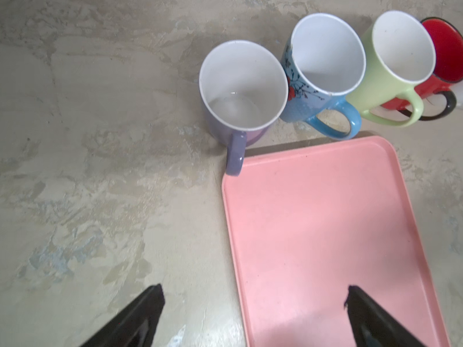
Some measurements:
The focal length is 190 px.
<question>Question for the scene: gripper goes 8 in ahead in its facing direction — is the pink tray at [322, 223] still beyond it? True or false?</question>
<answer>false</answer>
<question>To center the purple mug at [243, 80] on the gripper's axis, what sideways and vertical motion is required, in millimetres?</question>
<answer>You'd move 10 mm to the left and 70 mm up.</answer>
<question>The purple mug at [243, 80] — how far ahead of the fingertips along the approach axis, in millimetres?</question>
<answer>Roughly 196 mm.</answer>
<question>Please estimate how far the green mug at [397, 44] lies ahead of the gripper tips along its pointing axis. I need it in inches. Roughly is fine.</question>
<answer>8 in along the approach axis.</answer>
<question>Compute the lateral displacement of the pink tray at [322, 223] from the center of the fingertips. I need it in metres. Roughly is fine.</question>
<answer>It comes to 0.10 m to the right.</answer>
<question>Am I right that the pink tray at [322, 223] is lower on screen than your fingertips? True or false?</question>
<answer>False.</answer>
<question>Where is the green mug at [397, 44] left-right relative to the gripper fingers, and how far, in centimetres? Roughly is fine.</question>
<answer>Around 18 cm to the right.</answer>
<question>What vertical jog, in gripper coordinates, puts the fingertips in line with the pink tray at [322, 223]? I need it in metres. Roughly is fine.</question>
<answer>The gripper's vertical error to the pink tray at [322, 223], expressed in its own frame, is 0.10 m down.</answer>
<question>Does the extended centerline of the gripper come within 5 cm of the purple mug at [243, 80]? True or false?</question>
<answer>false</answer>
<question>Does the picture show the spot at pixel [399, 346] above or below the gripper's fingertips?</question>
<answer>The spot at pixel [399, 346] appears below the gripper's fingertips in the picture.</answer>
